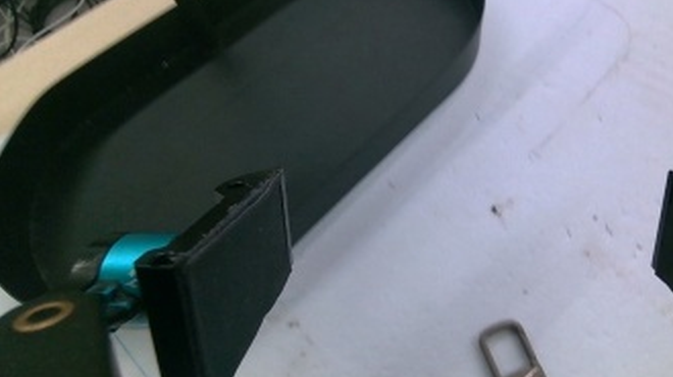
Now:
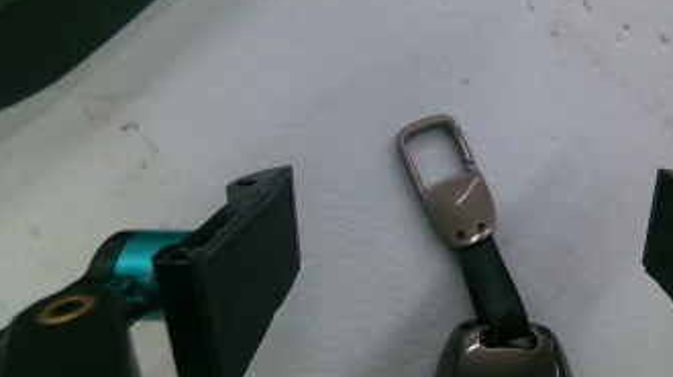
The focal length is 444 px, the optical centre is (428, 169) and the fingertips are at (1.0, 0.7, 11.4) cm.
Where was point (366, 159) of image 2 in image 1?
[457, 351]
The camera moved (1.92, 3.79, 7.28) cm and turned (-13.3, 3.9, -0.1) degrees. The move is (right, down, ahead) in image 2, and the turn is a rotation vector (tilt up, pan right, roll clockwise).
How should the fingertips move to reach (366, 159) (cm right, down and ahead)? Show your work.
In image 1: (457, 351)
Lens distortion: small
With the camera's turn undone = (457, 351) rotated by (13.3, -3.9, 0.1) degrees = (426, 239)
Disparity in y = 239 − 159 = 80 px
Pixels from centre = 239 − 169 = 70 px
Depth = (focal length × move down − pixels from centre × move ahead) / disparity = (444 × 3.79 − 70 × 7.28) / 80 = (1682.76 − 509.6) / 80 = 1173.16 / 80 = 14.7 cm
Right of the camera = (x − centre x) × depth / focal length = (366 − 428) × 14.7 / 444 = -2.1 cm
Down from the camera = (y − centre y) × depth / focal length = (159 − 169) × 14.7 / 444 = -0.3 cm
From the fingertips = (right, down, depth) − fingertips = (-2.1, -0.3, 14.7) − (1.0, 0.7, 11.4) = (-3.1, -1.0, 3.3) cm
Between the fingers? no
